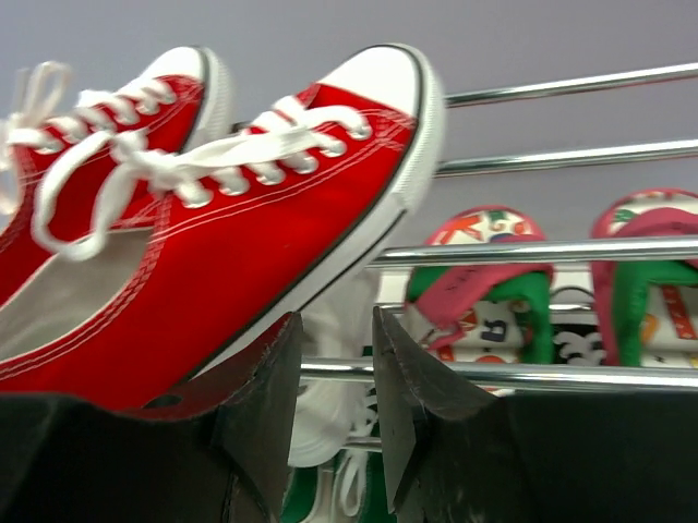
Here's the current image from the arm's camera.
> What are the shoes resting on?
A rack of metal rods
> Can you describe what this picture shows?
A gripper is in front of a metal shoe rack that holds red sneakers with white laces, with patterned flip-flops and other footwear behind them.
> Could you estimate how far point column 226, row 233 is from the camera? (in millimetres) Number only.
159
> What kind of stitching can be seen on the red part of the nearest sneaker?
Pale, light-coloured stitch lines
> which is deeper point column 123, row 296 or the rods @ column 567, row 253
rods @ column 567, row 253
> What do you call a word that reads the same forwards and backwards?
A palindrome
